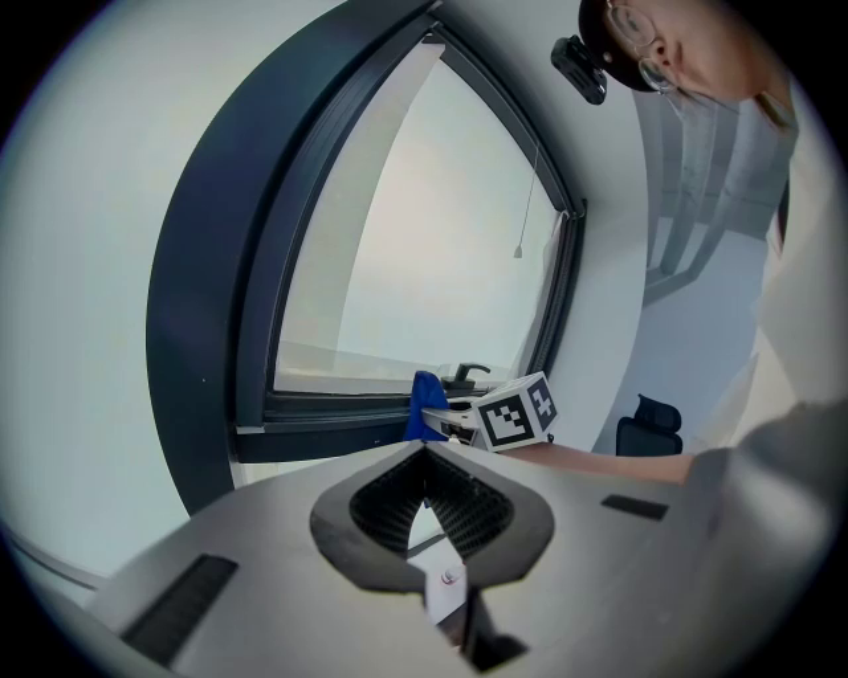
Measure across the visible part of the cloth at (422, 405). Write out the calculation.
True span ≈ 6.2 cm
Edge pixels: (409, 405), (446, 407)
Span in pixels = √((446 - 409)² + (407 - 405)²) = 37 px
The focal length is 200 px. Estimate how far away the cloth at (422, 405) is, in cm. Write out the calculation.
Distance from the camera = focal length × true span / span in pixels = 200 × 6.2 / 37 = 33.5 cm
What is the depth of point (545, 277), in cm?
65.6
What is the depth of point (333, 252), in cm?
25.8
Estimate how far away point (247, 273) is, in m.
0.144
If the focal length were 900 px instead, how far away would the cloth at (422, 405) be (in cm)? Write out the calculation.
Distance from the camera = focal length × true span / span in pixels = 900 × 6.2 / 37 = 150.8 cm
